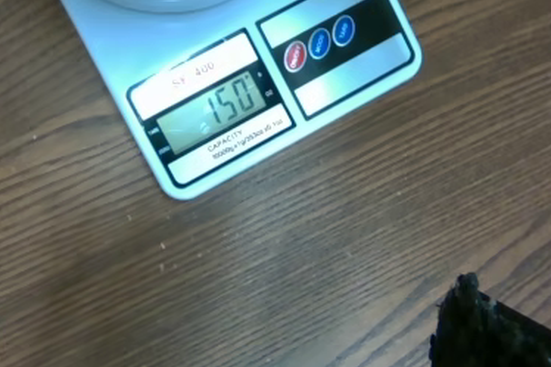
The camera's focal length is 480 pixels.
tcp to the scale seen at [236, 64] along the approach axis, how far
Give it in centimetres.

Roughly 15.9 centimetres

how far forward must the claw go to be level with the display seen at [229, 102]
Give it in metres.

Roughly 0.150 metres

